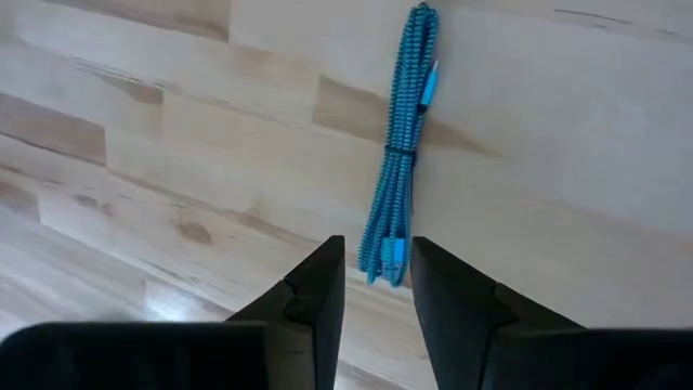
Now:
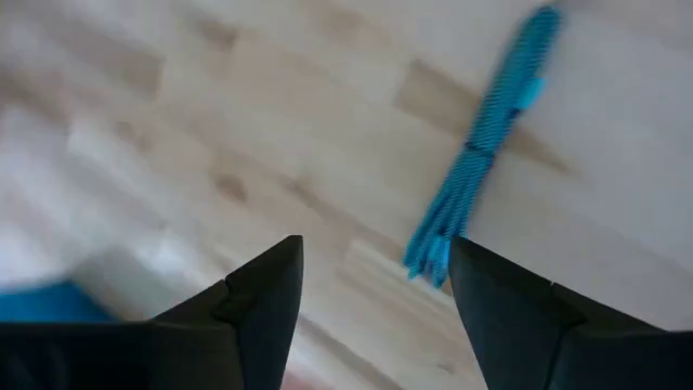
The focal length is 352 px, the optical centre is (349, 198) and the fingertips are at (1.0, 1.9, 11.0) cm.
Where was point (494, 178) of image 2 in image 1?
[421, 172]
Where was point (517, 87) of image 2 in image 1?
[415, 85]
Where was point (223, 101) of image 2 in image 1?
[167, 155]
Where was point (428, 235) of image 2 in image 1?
[376, 238]
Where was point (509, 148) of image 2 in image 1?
[426, 142]
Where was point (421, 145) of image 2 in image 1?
[349, 156]
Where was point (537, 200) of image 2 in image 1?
[465, 184]
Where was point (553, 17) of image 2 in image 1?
[430, 12]
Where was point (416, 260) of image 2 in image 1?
[371, 263]
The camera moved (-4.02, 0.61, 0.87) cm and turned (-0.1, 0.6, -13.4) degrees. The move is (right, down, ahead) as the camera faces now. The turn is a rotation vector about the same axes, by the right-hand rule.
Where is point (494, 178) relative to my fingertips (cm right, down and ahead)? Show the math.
In image 1: (421, 172)
Lens distortion: small
Corrected for the turn = (421, 172) rotated by (0.1, -0.6, 13.4) degrees = (421, 188)
Disparity in x = 421 - 494 = -73 px
Pixels from centre = 421 - 349 = 72 px
Depth = (focal length * move right - pixels from centre * move ahead) / disparity = (352 * (-4.02) - 72 * 0.87) / (-73) = (-1415.04 - 62.64) / (-73) = -1477.68 / (-73) = 20.2 cm
Right of the camera = (x - centre x) * depth / focal length = (494 - 349) * 20.2 / 352 = 8.3 cm
Down from the camera = (y - centre y) * depth / focal length = (178 - 198) * 20.2 / 352 = -1.1 cm
Offset = (right, down, depth) - fingertips = (8.3, -1.1, 20.2) - (1.0, 1.9, 11.0) = (7.3, -3.0, 9.2) cm
Between the fingers? no
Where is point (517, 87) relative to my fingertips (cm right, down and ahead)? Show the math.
In image 1: (415, 85)
Lens distortion: small
Corrected for the turn = (415, 85) rotated by (0.1, -0.6, 13.4) degrees = (436, 103)
Disparity in x = 436 - 517 = -81 px
Pixels from centre = 436 - 349 = 87 px
Depth = (focal length * move right - pixels from centre * move ahead) / disparity = (352 * (-4.02) - 87 * 0.87) / (-81) = (-1415.04 - 75.69) / (-81) = -1490.73 / (-81) = 18.4 cm
Right of the camera = (x - centre x) * depth / focal length = (517 - 349) * 18.4 / 352 = 8.8 cm
Down from the camera = (y - centre y) * depth / focal length = (87 - 198) * 18.4 / 352 = -5.8 cm
Offset = (right, down, depth) - fingertips = (8.8, -5.8, 18.4) - (1.0, 1.9, 11.0) = (7.8, -7.7, 7.4) cm
Between the fingers? no
